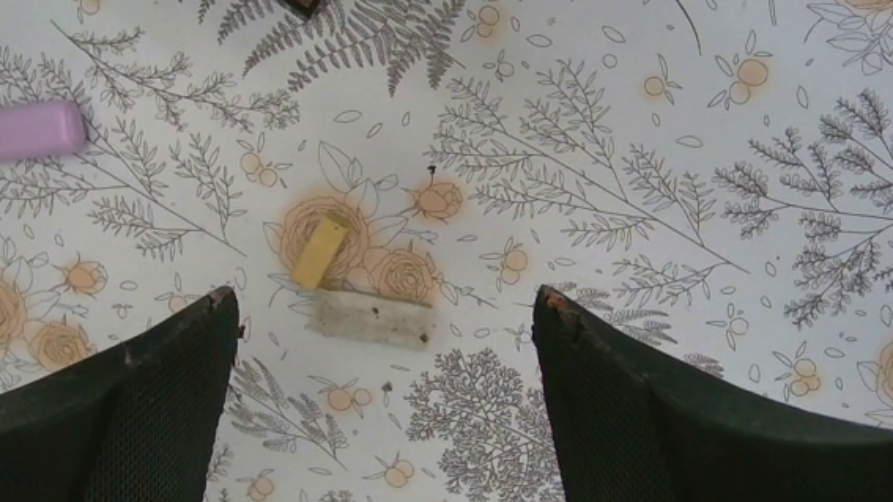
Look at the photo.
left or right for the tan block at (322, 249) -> left
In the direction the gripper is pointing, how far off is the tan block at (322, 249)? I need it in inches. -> 3.1 in
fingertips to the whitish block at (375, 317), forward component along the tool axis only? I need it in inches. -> 2.5 in
